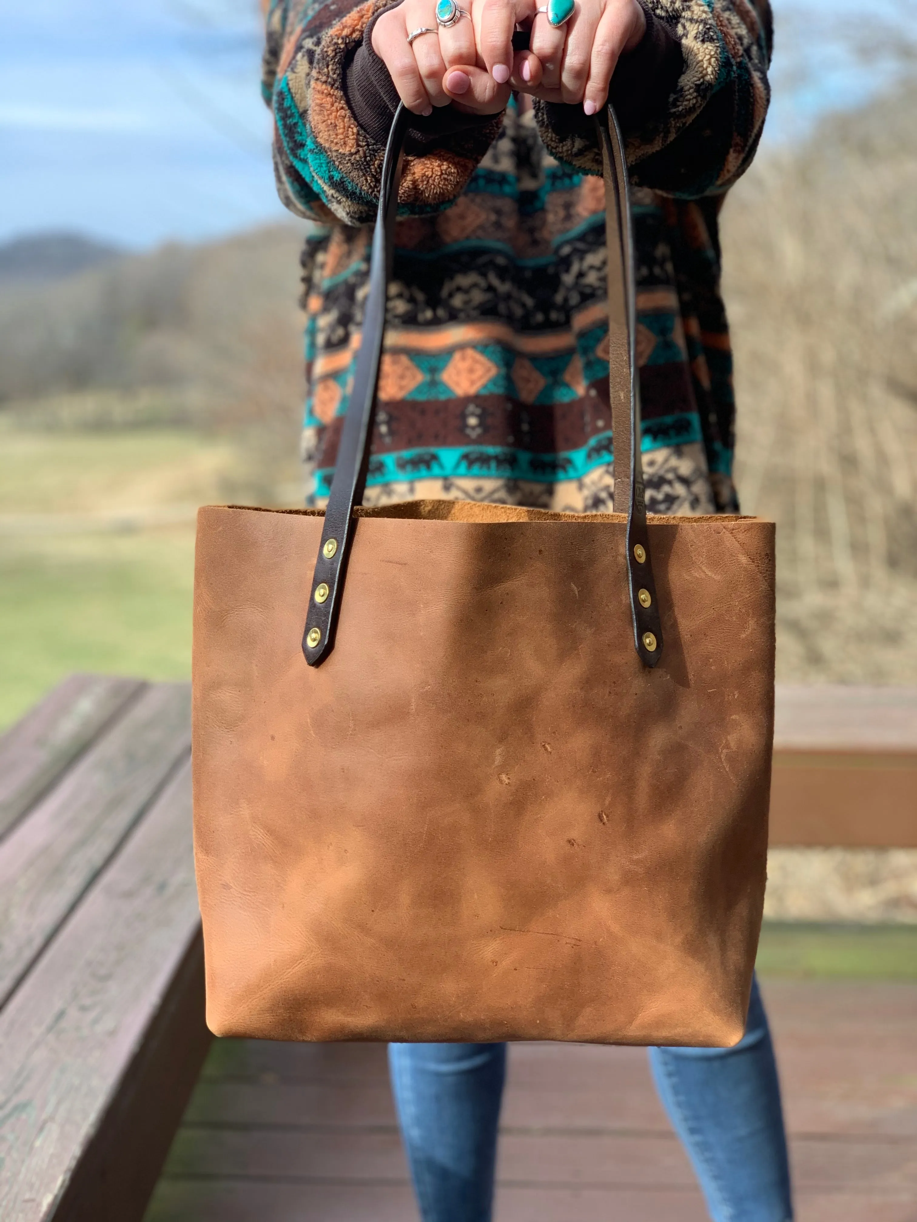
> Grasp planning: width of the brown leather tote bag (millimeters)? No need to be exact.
353 millimeters
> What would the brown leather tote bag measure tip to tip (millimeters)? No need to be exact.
570 millimeters
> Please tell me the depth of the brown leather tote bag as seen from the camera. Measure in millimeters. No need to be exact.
996 millimeters
